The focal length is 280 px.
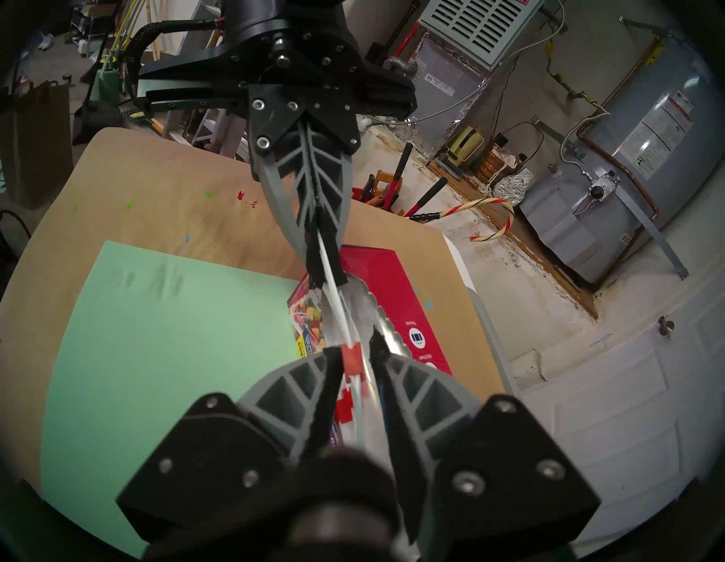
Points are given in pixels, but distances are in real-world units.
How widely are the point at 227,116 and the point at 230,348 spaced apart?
1167 millimetres

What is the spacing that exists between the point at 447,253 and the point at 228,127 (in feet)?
3.722

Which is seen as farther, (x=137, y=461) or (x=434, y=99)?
(x=434, y=99)

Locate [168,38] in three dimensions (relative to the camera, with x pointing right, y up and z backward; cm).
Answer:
(-132.6, 165.2, -148.4)

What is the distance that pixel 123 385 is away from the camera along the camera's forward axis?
140 millimetres

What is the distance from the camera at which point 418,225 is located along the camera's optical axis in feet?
1.394

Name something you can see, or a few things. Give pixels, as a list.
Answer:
- small red slider (349, 355)

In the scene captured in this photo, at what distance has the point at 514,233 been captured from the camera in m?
1.226

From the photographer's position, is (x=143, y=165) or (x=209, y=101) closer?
(x=209, y=101)

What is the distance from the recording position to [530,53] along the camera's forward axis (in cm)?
126.4

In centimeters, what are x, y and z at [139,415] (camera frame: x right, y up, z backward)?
(-12.7, -8.2, -13.7)

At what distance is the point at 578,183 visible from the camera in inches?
43.66

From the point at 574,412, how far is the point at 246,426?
4.810 ft

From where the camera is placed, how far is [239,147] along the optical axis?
3.991 feet

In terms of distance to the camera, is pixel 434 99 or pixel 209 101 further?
pixel 434 99

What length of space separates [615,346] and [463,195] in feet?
3.184

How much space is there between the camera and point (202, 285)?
0.668 feet

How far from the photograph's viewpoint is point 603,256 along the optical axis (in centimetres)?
114.2
